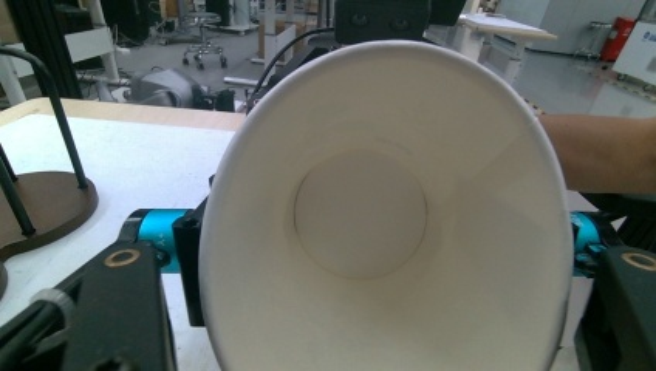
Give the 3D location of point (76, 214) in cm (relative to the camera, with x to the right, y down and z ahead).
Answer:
(-20.9, 2.5, 27.8)

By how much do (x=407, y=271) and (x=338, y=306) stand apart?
0.95 inches

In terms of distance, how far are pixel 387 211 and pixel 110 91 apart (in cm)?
226.8

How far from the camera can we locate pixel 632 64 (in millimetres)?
3707

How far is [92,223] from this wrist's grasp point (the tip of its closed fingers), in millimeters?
275

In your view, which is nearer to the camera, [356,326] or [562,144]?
[356,326]

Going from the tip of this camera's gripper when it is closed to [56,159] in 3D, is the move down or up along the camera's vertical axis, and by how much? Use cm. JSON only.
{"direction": "up", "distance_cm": 3.4}

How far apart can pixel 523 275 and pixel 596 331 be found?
0.58 inches

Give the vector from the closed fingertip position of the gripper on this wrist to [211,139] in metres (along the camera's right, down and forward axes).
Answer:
(-0.160, -0.065, 0.320)

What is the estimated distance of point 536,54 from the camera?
491.4cm

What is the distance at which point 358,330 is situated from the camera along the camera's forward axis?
88 mm

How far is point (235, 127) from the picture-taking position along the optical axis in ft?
1.636

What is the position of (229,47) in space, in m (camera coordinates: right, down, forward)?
(-1.076, -1.532, 3.711)

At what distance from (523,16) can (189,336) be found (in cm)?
536.6

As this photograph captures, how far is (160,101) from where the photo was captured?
162.4 centimetres

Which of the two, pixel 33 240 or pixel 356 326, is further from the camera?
pixel 33 240

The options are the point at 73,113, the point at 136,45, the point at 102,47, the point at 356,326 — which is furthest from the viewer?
the point at 136,45

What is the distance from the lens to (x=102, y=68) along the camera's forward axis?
86.20 inches

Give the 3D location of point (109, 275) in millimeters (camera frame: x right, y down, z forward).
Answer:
(-39, 16, 59)

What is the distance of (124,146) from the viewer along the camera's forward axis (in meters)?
0.396

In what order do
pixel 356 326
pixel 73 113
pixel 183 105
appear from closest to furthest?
pixel 356 326, pixel 73 113, pixel 183 105

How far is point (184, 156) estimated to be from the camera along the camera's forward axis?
1.282 ft

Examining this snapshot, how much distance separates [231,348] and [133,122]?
18.53 inches

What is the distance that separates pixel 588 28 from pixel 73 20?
5503 mm

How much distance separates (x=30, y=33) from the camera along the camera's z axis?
0.944 meters

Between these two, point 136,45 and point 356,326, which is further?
point 136,45

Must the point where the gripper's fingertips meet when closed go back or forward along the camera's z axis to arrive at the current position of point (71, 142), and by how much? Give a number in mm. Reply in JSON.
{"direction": "forward", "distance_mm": 169}
